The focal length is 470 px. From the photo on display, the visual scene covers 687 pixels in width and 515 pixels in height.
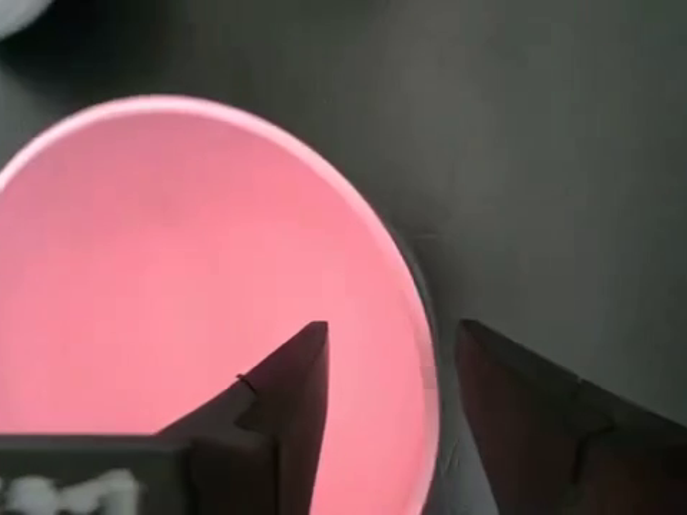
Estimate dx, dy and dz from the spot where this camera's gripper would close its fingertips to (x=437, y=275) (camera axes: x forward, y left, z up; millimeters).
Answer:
(148, -41, 9)

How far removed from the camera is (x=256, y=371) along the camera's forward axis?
3.03 inches

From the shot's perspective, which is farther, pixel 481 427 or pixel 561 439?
pixel 481 427

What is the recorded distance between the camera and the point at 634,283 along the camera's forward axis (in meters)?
0.24

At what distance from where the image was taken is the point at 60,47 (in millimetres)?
294

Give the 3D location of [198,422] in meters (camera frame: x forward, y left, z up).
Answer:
(0.061, 0.019, -0.022)

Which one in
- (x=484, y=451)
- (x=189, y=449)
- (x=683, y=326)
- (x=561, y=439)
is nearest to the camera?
(x=189, y=449)

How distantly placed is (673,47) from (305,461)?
0.28 metres

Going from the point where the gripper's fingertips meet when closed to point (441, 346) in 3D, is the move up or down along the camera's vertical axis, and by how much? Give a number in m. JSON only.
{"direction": "down", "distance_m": 0.031}

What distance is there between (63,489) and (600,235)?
0.26 meters

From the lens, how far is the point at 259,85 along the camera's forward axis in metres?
0.27

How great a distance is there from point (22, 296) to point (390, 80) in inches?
8.04

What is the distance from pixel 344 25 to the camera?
0.26 meters

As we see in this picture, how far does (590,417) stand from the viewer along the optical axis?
0.06 m

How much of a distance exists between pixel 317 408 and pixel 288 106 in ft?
0.72

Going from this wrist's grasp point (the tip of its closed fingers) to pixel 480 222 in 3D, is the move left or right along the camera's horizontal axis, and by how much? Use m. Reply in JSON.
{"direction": "right", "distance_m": 0.063}

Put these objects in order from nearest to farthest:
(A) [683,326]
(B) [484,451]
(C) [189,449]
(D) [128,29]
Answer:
(C) [189,449] < (B) [484,451] < (A) [683,326] < (D) [128,29]

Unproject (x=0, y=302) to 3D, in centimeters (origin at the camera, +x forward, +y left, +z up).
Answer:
(15.3, 11.4, -1.5)

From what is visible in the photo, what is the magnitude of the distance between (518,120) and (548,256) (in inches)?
2.96

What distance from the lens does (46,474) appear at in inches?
1.40

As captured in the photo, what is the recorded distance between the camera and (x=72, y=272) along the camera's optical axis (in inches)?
6.83

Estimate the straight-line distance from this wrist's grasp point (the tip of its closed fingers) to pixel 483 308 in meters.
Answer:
0.16

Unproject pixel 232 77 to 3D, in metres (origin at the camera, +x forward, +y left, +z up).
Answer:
(0.275, 0.066, 0.107)

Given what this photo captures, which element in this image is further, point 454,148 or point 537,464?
point 454,148

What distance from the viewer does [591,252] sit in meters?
0.24

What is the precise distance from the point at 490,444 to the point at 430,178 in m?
0.19
